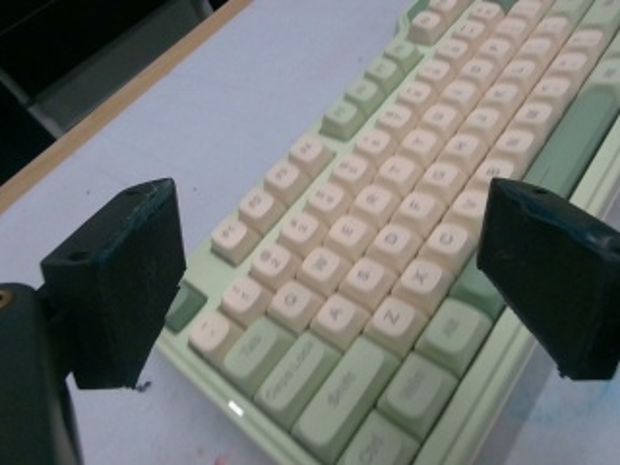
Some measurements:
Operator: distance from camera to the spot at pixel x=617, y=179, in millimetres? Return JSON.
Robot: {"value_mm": 165}
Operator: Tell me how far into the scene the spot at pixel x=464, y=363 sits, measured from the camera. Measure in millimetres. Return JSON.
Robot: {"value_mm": 136}
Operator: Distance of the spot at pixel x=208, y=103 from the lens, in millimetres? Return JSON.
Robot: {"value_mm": 352}
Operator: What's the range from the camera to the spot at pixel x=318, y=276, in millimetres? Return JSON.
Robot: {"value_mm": 167}
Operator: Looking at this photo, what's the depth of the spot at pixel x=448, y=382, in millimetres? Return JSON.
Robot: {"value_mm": 133}
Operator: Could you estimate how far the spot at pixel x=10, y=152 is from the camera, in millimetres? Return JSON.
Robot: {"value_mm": 1452}
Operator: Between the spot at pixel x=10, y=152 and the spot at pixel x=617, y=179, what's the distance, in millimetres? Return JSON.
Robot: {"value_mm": 1753}
